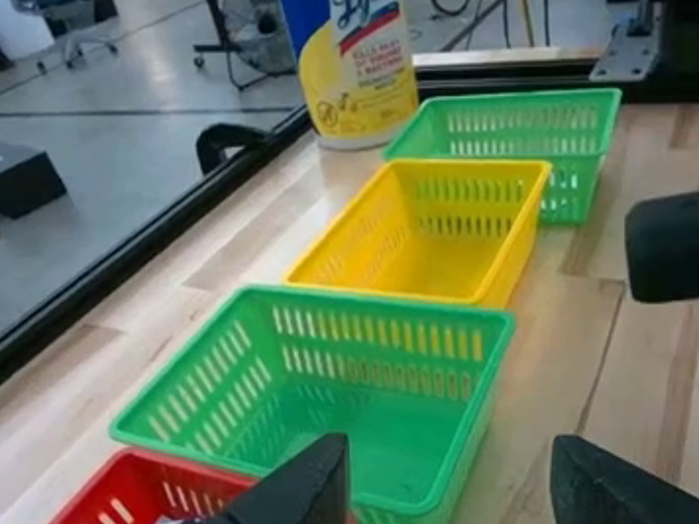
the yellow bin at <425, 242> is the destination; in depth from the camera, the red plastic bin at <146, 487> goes farther
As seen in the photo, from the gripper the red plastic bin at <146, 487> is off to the left.
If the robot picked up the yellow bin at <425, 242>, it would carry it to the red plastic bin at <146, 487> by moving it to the left in the frame.
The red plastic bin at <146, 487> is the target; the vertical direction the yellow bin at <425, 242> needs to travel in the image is down.
